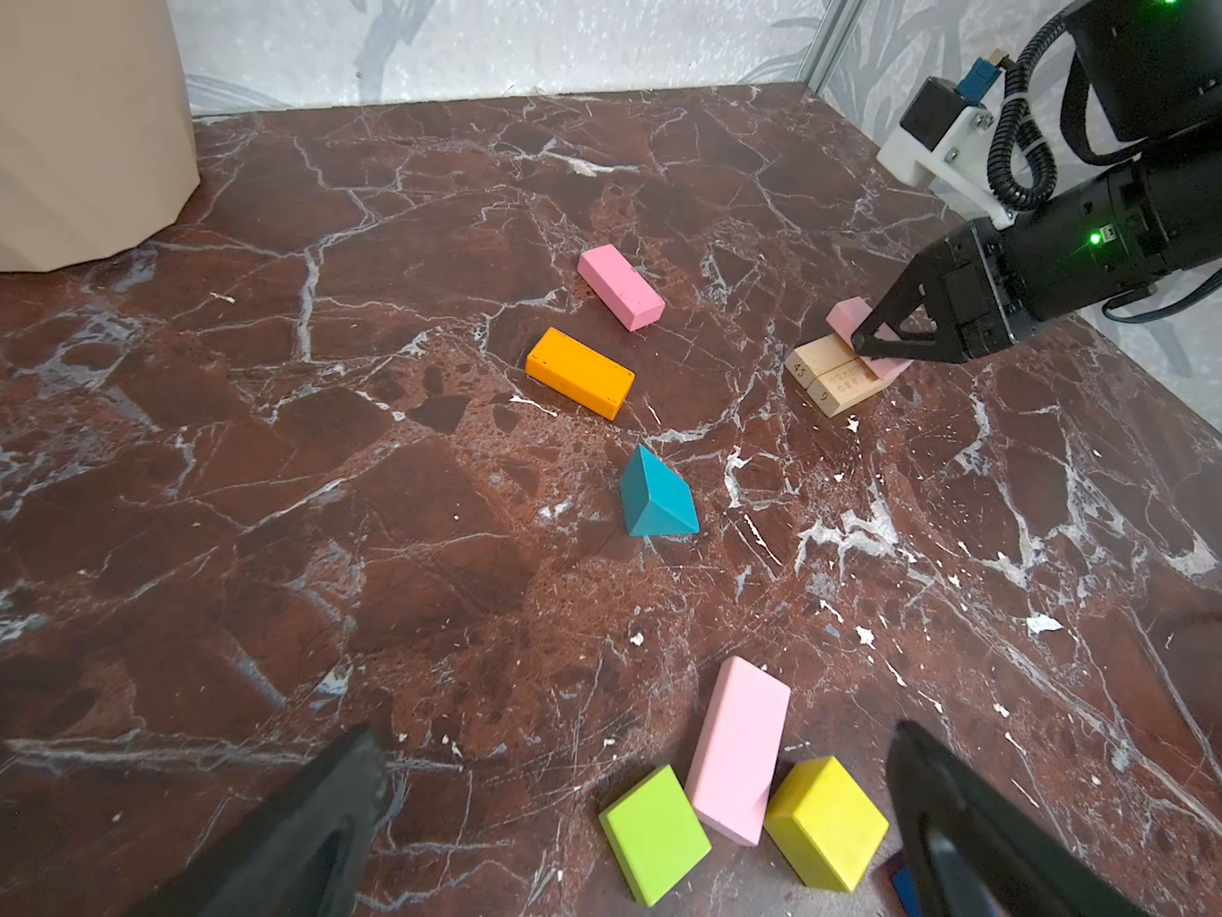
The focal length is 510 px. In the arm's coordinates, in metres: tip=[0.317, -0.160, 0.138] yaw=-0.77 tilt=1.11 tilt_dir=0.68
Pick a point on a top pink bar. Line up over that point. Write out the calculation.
Top pink bar: at (847, 313)
Going straight down, the gripper lands at: (543, 809)
Gap right in the picture ≈ 0.185 m
Gap up in the picture ≈ 0.276 m
Picture right, in the arm's axes = (cos(yaw), sin(yaw)) = (cos(-0.77), sin(-0.77)) = (0.718, -0.696)
Picture up, in the arm's axes = (-sin(yaw), cos(yaw)) = (0.696, 0.718)
Move = gap right * picture right + gap up * picture up = 0.185 * (0.718, -0.696) + 0.276 * (0.696, 0.718) = (0.325, 0.069) m
Target = tip + move = (0.317, -0.160) + (0.325, 0.069) = (0.642, -0.091) m
Distance to move = sqrt(0.325^2 + 0.069^2) = 0.332 m
Lined up before moving (within 0.02 m)? 0.332 >= 0.02, so no
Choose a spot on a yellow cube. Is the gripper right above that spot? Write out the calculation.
Yellow cube: at (827, 826)
Going straight down, the gripper lands at: (543, 809)
Gap right in the picture ≈ 0.105 m
Gap up in the picture ≈ -0.006 m
Picture right, in the arm's axes = (cos(yaw), sin(yaw)) = (cos(-0.77), sin(-0.77)) = (0.718, -0.696)
Picture up, in the arm's axes = (-sin(yaw), cos(yaw)) = (0.696, 0.718)
Move = gap right * picture right + gap up * picture up = 0.105 * (0.718, -0.696) + (-0.006) * (0.696, 0.718) = (0.071, -0.077) m
Target = tip + move = (0.317, -0.160) + (0.071, -0.077) = (0.388, -0.237) m
Distance to move = sqrt(0.071^2 + (-0.077)^2) = 0.105 m
Lined up (within 0.02 m)? 0.105 >= 0.02, so no
